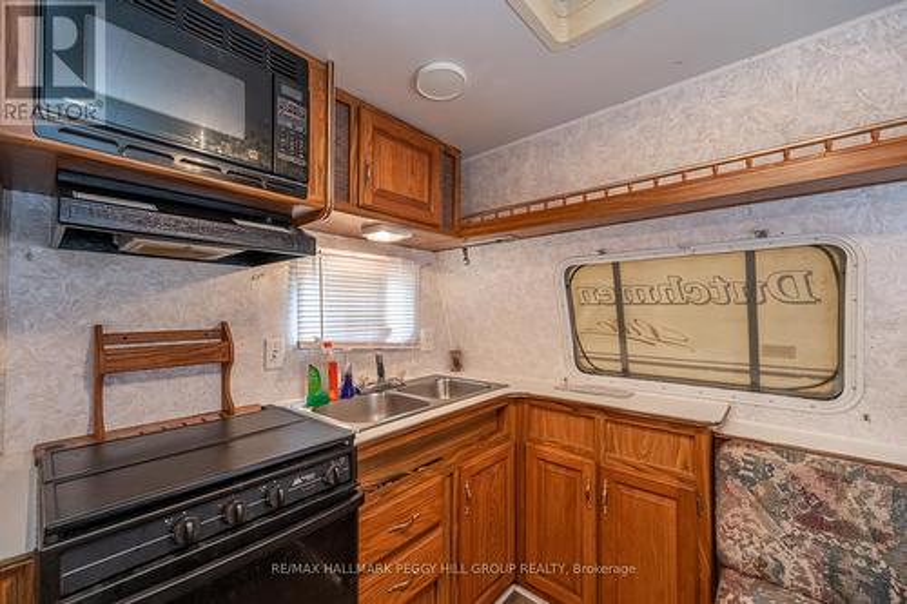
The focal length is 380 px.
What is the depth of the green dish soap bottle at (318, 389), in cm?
182.9
